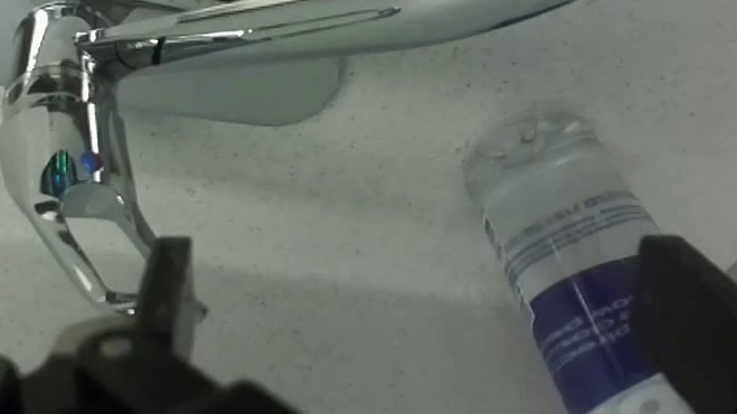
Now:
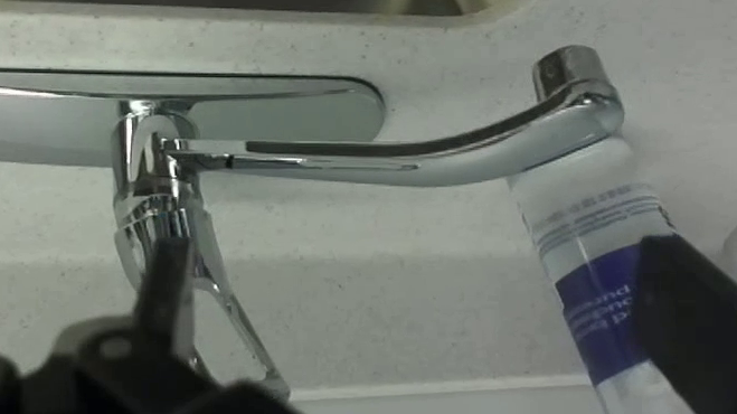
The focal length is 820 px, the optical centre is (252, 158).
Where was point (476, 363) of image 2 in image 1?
[416, 409]
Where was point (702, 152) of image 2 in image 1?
[675, 192]
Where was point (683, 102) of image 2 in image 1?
[663, 121]
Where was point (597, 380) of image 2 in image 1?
out of view
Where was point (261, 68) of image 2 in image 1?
out of view
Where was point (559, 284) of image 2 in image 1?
[535, 303]
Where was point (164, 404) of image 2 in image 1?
on the gripper
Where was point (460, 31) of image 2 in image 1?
out of view
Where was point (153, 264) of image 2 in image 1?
on the gripper
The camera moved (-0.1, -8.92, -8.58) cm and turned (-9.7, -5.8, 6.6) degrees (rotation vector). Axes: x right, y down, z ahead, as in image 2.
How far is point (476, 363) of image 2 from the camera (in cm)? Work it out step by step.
Match in image 1: (416, 409)
Lens distortion: small
Corrected for the turn = (416, 409) rotated by (9.7, 5.8, -6.6) degrees = (517, 243)
Parallax in y = 243 - 363 = -120 px
Pixels from centre = 243 - 158 = 85 px
Depth = (focal length * move down - pixels from centre * move ahead) / parallax = (820 * (-8.92) - 85 * (-8.58)) / (-120) = (-7314.4 - (-729.3)) / (-120) = -6585.1 / (-120) = 54.9 cm
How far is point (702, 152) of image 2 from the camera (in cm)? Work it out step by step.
Match in image 1: (675, 192)
Lens distortion: small
Corrected for the turn = (675, 192) rotated by (9.7, 5.8, -6.6) degrees = (786, -7)
Parallax in y = -7 - 152 = -159 px
Pixels from centre = -7 - 158 = -165 px
Depth = (focal length * move down - pixels from centre * move ahead) / parallax = (820 * (-8.92) - (-165) * (-8.58)) / (-159) = (-7314.4 - 1415.7) / (-159) = -8730.1 / (-159) = 54.9 cm
